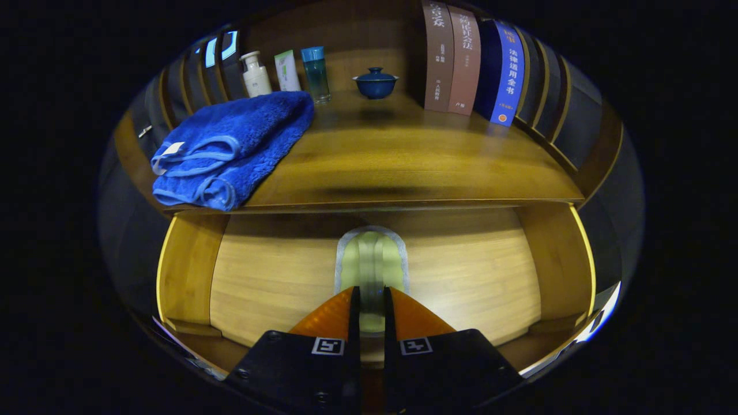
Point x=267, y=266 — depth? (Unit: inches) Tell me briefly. In camera coordinates, point x=267, y=266 has a depth of 8.3 in.
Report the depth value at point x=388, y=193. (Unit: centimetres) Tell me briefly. Looking through the camera, point x=388, y=193 is about 12.4 cm away.
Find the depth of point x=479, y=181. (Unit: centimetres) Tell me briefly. In camera coordinates, point x=479, y=181 has a depth of 12.9 cm.
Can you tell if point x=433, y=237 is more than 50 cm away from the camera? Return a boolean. false
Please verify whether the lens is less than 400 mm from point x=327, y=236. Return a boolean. true
